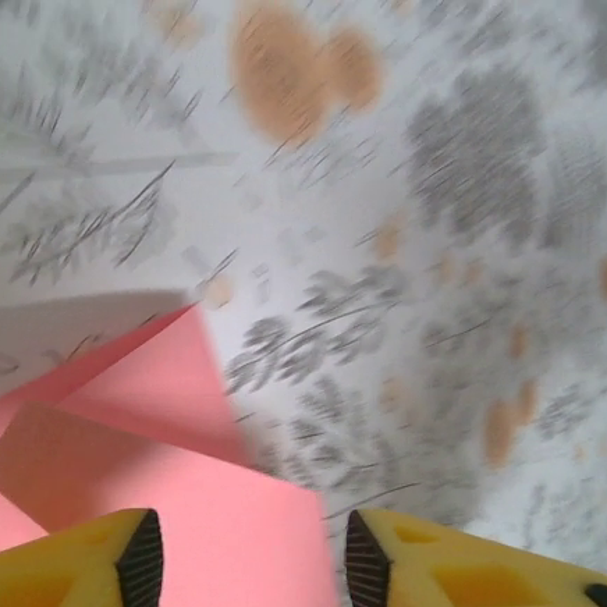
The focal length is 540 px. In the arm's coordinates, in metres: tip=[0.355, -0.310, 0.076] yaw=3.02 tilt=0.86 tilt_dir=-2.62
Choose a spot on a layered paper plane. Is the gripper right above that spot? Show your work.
Layered paper plane: pixel (215, 487)
Where the gripper would land: (97, 475)
Offset right in the image ≈ 0.039 m
Offset up in the image ≈ -0.010 m
Image right, in the arm's axes = (cos(yaw), sin(yaw)) = (cos(3.02), sin(3.02)) = (-0.993, 0.121)
Image up, in the arm's axes = (-sin(yaw), cos(yaw)) = (-0.121, -0.993)
Move = offset right * image right + offset up * image up = 0.039 * (-0.993, 0.121) + (-0.010) * (-0.121, -0.993) = (-0.038, 0.015) m
Goal = tip + move = (0.355, -0.310) + (-0.038, 0.015) = (0.317, -0.295) m
Distance to move = sqrt((-0.038)^2 + 0.015^2) = 0.041 m
Lined up (within 0.02 m)? 0.041 >= 0.02, so no
